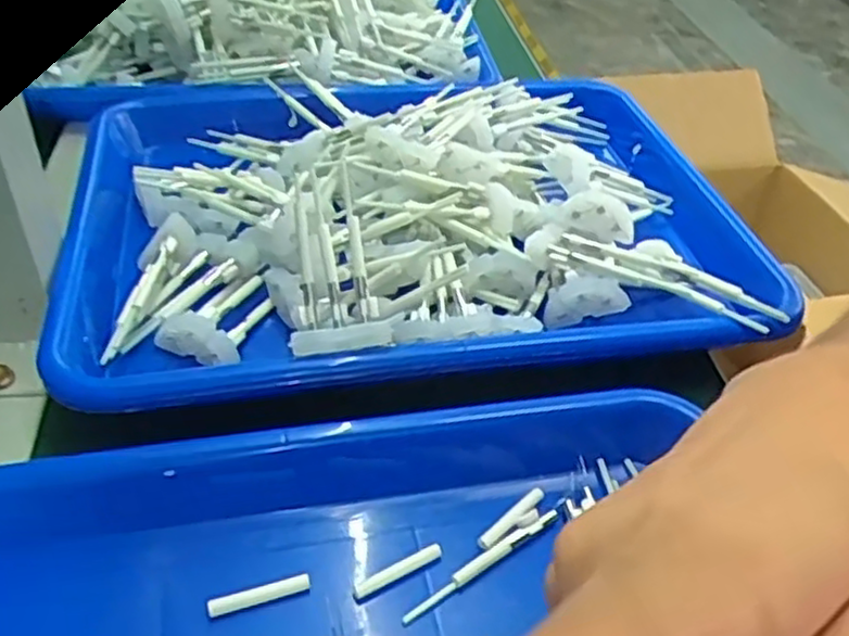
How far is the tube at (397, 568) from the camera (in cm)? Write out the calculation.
Endpoints: (353, 595), (441, 548)
True size ≈ 3.5 cm
Size in pixels = √((441 - 353)² + (595 - 548)²) = 100 px
Focal length ≈ 780 px
Distance = focal length × true size / size in pixels = 780 × 3.5 / 100 = 27.3 cm
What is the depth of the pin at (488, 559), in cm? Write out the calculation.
Endpoints: (401, 620), (556, 510)
True size ≈ 6.7 cm
Size in pixels = √((556 - 401)² + (620 - 510)²) = 190 px
Distance = focal length × true size / size in pixels = 780 × 6.7 / 190 = 27.5 cm
